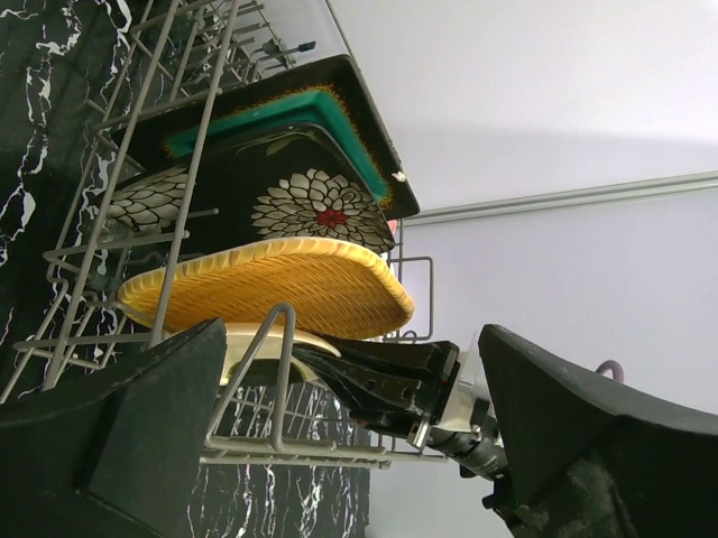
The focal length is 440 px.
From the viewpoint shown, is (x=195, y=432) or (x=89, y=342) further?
(x=89, y=342)

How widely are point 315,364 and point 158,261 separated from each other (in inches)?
7.89

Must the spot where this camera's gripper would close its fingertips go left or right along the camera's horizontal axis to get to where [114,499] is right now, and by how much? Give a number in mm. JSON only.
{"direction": "left", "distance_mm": 43}

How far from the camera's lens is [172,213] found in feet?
1.199

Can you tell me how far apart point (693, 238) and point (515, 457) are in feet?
3.240

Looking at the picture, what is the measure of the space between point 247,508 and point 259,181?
41.8cm

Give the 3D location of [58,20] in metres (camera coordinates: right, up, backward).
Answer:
(-0.253, 0.212, -0.364)

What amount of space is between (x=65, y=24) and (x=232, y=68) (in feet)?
0.665

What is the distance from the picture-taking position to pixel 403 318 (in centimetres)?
38.3

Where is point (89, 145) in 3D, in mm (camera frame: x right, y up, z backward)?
(-239, 113, -381)

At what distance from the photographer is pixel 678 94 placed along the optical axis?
67.0 cm

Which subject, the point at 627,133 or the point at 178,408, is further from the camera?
the point at 627,133

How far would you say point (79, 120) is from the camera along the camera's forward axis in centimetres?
37.4

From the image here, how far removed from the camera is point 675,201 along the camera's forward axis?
896 mm

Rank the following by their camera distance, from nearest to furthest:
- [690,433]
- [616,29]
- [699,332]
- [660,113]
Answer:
[690,433] < [616,29] < [660,113] < [699,332]

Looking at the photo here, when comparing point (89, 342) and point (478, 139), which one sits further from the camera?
point (478, 139)

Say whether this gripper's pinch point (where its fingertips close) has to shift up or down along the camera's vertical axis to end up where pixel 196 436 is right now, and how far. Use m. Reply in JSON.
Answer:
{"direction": "down", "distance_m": 0.026}

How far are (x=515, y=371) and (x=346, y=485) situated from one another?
785 mm

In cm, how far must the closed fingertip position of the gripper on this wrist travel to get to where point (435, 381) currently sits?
18.3

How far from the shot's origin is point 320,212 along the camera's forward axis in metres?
0.394

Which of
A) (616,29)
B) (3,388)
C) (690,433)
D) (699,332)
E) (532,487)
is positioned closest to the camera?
(690,433)

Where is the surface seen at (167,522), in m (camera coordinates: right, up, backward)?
(-0.046, -0.059, -0.103)

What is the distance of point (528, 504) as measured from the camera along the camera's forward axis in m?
0.106

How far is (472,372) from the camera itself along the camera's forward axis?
315 millimetres

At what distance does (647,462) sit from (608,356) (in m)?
0.935

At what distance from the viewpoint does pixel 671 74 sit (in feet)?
2.071

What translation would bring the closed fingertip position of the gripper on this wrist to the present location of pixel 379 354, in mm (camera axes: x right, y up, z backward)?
(17, -44, -190)
